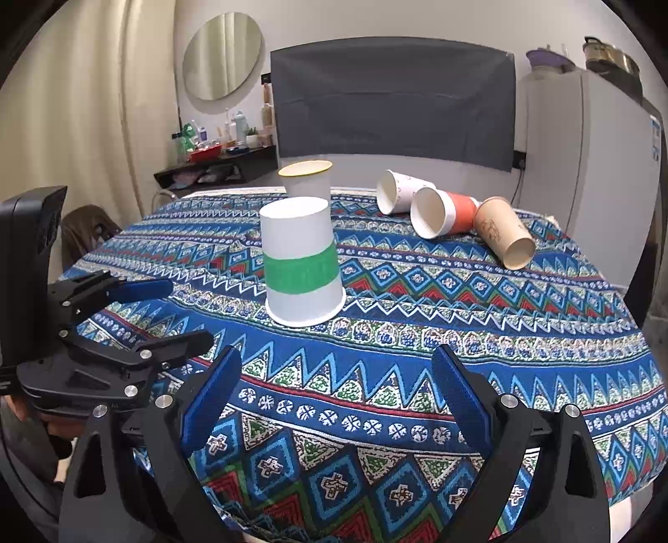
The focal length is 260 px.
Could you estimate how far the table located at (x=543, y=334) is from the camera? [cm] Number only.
17.4
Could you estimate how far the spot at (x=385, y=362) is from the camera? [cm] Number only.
17.6
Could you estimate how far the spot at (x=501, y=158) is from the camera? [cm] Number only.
89.1
